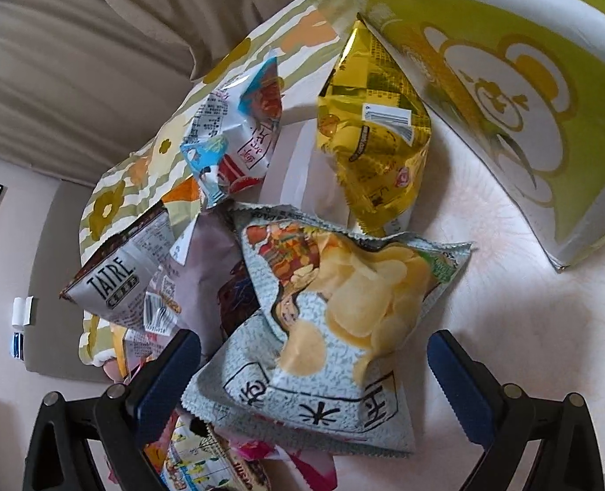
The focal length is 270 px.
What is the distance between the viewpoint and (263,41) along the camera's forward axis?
2.502ft

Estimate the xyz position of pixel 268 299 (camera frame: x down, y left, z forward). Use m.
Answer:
(0.024, 0.015, 0.119)

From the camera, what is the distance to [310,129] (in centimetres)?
17.5

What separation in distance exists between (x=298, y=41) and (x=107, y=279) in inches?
31.67

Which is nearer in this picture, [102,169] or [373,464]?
[373,464]

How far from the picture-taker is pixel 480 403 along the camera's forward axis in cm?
5.7

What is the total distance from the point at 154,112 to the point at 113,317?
56.25 inches

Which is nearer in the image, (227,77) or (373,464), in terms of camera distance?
(373,464)

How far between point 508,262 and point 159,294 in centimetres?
19.2

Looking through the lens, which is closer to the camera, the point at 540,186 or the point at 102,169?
the point at 540,186

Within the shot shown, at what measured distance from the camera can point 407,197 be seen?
0.127 metres

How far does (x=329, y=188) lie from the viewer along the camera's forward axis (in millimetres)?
160

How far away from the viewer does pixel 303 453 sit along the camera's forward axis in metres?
0.101

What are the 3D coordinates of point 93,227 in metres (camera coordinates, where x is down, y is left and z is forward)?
(-0.094, 0.975, 0.980)

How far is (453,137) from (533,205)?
76 mm

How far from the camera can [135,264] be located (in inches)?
6.46

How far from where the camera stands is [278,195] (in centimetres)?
17.7

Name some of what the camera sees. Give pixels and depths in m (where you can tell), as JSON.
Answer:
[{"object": "gold foil packet", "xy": [372, 132], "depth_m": 0.118}, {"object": "grey potato-chip bag", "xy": [328, 333], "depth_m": 0.094}, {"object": "lime-green carton", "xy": [544, 132]}, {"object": "pale round counter", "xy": [531, 330], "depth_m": 0.093}]
